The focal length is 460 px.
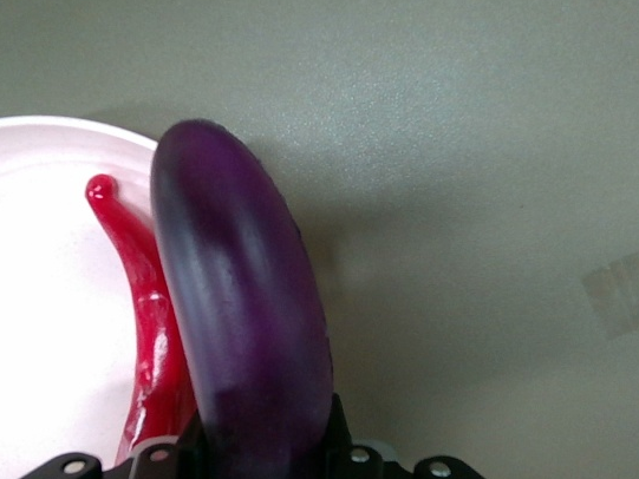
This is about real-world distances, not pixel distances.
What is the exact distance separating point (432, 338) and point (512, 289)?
0.116 feet

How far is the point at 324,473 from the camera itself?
0.420 feet

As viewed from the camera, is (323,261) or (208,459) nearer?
(208,459)

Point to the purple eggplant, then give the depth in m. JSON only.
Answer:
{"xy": [243, 322], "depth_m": 0.116}

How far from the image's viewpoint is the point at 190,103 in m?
0.172

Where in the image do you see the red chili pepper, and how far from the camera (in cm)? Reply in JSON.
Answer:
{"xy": [149, 322], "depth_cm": 15.8}

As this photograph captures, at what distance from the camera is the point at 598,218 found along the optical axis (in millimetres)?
175

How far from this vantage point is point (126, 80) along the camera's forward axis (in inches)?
6.76

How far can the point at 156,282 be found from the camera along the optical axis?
15.8 cm

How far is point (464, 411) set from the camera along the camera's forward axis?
0.607 ft

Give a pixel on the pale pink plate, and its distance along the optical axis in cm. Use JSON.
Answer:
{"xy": [2, 310], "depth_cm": 17.7}

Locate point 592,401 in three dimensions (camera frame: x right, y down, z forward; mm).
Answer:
(108, 64, 183)

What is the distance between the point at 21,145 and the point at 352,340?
14.1cm

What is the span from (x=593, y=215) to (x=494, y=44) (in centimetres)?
7.3

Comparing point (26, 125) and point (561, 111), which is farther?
point (561, 111)

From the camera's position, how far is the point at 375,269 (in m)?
0.179

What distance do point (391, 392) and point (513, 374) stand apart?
0.048 metres

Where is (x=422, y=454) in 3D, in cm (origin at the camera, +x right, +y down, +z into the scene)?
(4.2, 8.8, 18.7)

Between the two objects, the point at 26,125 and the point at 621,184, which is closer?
the point at 26,125

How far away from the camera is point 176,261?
123mm
